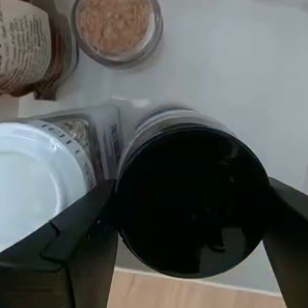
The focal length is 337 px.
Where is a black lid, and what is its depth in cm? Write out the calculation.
Position in the image: (192, 201)
Edges: (155, 269), (226, 128)
Size in the image = sqrt((226 - 155)^2 + (269 - 128)^2) = 158 px
Real size: about 4.2 cm
Depth = focal length * real size / size in the image = 337 * 4.2 / 158 = 9.0 cm
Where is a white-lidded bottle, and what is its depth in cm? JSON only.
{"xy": [11, 188], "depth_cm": 9.6}
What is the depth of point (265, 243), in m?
0.096
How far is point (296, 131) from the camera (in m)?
0.201
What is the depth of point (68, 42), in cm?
17.6
